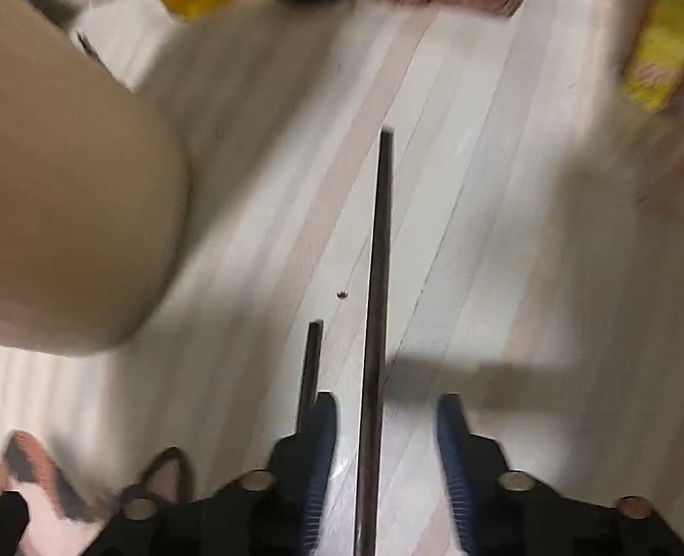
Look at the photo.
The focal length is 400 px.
**Question:** Guess how far the surface at (450, 450) is from the lens. Measure in inches. Reply in plain English.
**Answer:** The camera sees the surface at (450, 450) at a depth of 3.5 inches.

**Question:** What's the camera's distance to the surface at (306, 108) (inches)? Reply in plain English.
**Answer:** In camera coordinates, the surface at (306, 108) has a depth of 7.6 inches.

**Question:** Which is nearest the camera out of the surface at (583, 169) and the surface at (150, 18)? Reply in plain English.
**Answer:** Looking at the surface at (583, 169) and the surface at (150, 18), the camera sits closer to the surface at (583, 169).

